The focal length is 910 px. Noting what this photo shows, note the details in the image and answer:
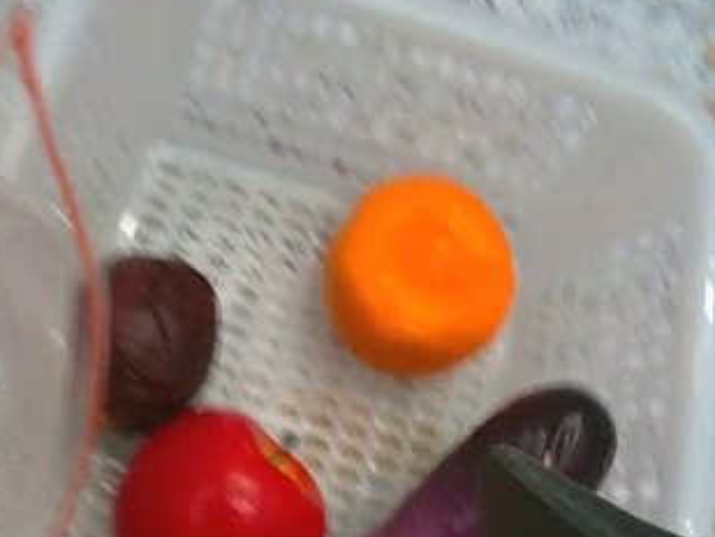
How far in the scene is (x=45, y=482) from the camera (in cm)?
26.7

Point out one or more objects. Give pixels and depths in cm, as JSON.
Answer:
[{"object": "white basket", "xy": [598, 135], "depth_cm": 38.9}]

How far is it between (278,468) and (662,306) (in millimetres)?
159

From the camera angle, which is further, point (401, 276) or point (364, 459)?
point (364, 459)

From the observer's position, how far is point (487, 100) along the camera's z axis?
0.38 meters

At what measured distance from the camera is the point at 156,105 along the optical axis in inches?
15.64

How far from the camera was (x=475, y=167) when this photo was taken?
0.41 metres

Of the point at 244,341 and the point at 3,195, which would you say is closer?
the point at 3,195

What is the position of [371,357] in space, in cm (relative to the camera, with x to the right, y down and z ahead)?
(0.5, 3.7, 37.8)

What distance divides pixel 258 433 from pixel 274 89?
0.15m

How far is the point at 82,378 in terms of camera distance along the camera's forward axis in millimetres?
274

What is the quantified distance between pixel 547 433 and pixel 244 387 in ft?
0.44

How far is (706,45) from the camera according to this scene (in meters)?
0.54

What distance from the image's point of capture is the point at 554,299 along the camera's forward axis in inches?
16.54

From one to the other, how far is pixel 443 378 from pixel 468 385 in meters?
0.01

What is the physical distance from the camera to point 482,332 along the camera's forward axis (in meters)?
0.38

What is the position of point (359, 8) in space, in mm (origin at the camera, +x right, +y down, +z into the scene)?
(0, -97, 354)

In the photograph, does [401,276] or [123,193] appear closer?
[401,276]
